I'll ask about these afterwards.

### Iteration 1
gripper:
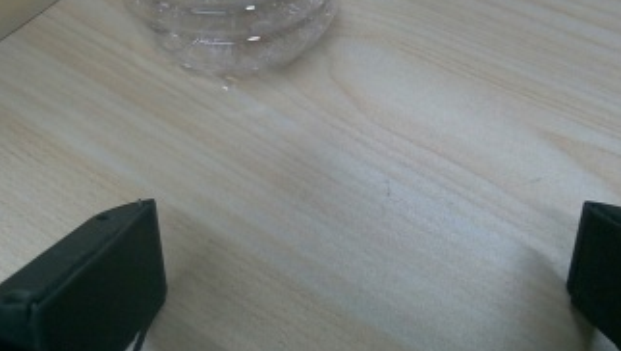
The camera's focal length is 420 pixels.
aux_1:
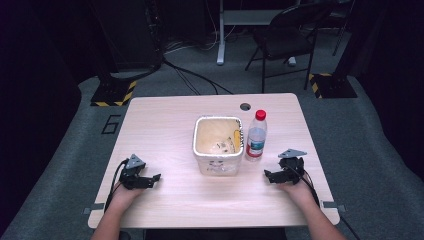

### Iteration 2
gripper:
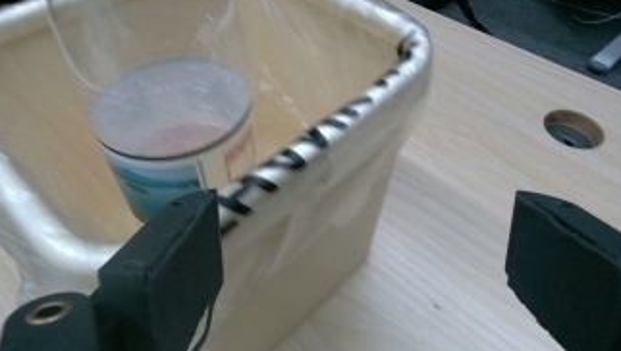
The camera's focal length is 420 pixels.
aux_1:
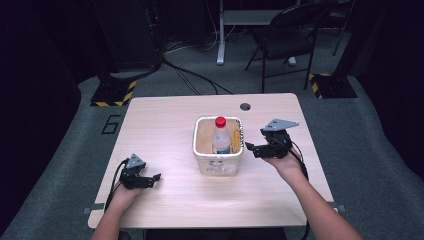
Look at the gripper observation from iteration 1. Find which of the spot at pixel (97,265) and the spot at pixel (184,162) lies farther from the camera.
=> spot at pixel (184,162)
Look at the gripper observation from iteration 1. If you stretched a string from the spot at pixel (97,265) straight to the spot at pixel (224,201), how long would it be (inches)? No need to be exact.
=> 2
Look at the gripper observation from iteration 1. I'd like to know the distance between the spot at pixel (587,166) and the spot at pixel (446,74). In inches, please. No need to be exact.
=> 2
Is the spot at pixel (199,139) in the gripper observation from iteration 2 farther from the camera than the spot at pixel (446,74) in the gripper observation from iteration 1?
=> Yep
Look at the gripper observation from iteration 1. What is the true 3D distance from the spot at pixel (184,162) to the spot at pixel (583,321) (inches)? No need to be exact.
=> 4
